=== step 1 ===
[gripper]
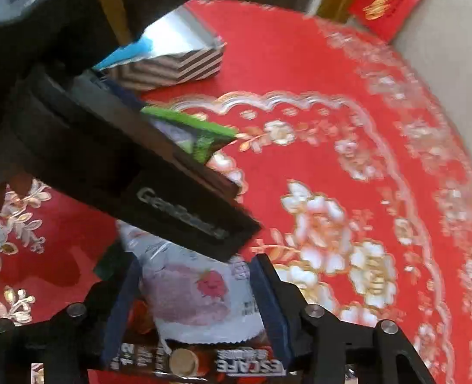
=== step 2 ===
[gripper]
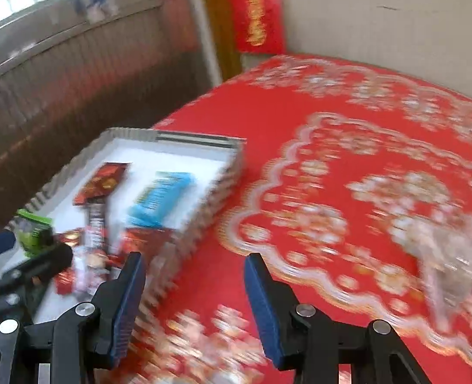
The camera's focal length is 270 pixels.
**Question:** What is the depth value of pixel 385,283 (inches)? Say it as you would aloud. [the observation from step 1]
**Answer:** Eight inches

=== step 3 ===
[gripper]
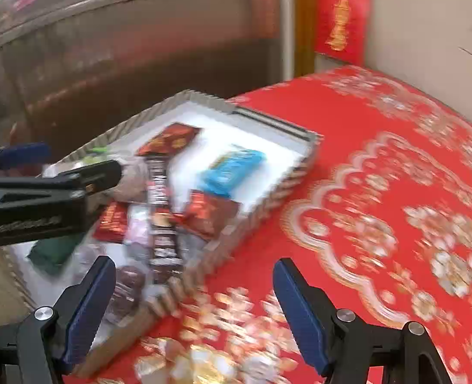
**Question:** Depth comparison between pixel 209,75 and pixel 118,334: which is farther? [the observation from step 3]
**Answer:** Pixel 209,75

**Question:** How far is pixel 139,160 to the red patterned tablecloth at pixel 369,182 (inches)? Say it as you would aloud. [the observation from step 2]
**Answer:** Twelve inches

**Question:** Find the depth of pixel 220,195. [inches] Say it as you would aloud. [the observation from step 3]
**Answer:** Ten inches

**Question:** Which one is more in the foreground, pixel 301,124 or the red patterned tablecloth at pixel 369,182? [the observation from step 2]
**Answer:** The red patterned tablecloth at pixel 369,182

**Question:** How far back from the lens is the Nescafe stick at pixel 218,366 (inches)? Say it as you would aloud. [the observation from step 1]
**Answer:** Four inches

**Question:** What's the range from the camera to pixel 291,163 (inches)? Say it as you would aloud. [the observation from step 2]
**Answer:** Twelve inches

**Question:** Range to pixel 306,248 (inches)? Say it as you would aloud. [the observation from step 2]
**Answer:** Nine inches

